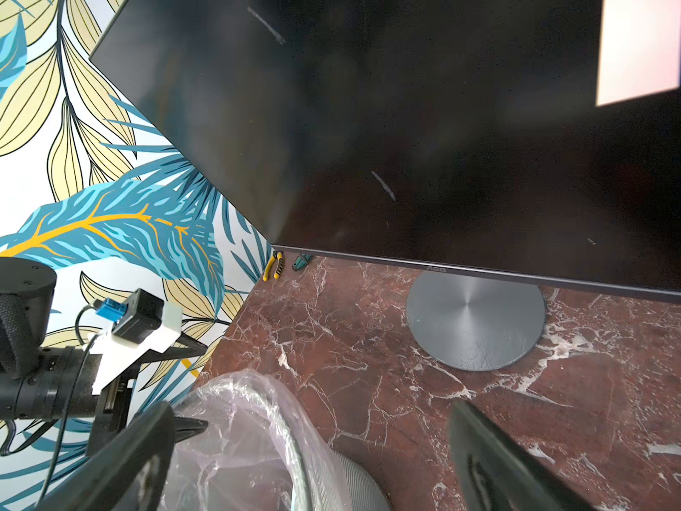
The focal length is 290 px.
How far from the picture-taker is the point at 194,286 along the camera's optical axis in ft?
2.346

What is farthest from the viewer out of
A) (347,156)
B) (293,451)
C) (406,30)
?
(347,156)

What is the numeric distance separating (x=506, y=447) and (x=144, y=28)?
13.95 inches

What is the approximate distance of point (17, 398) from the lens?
209 millimetres

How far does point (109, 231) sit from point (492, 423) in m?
0.712

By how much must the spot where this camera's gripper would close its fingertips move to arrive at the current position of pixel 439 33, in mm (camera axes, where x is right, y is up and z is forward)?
(64, 165, 69)

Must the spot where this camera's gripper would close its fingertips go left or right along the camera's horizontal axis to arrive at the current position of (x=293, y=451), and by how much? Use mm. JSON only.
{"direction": "left", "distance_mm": 27}

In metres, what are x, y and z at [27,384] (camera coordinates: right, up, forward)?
(-0.264, -0.102, 0.214)

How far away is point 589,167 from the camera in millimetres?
197

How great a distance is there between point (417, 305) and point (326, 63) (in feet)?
1.377

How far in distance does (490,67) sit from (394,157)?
0.300ft

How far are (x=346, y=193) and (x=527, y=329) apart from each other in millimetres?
326

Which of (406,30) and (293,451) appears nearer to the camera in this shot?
(406,30)

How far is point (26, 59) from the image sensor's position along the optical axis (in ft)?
1.408

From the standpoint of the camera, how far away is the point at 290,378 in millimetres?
574

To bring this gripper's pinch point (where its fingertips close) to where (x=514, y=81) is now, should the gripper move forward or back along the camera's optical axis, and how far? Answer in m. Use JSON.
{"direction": "forward", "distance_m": 0.076}

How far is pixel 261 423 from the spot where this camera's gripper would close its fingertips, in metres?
0.286

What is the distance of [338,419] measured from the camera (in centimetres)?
49.1

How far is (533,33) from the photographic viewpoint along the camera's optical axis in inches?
5.96

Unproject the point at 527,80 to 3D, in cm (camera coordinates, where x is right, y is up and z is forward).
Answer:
(10.2, 9.1, 16.9)

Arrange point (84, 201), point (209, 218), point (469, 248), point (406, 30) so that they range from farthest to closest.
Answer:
point (209, 218) → point (84, 201) → point (469, 248) → point (406, 30)

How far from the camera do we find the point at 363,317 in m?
0.583

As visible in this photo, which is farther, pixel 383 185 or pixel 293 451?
pixel 383 185

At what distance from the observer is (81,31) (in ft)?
1.583

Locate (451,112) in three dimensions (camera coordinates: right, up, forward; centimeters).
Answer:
(7.3, 8.9, 20.0)

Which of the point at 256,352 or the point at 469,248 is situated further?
the point at 256,352

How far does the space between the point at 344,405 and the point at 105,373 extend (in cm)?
36.6
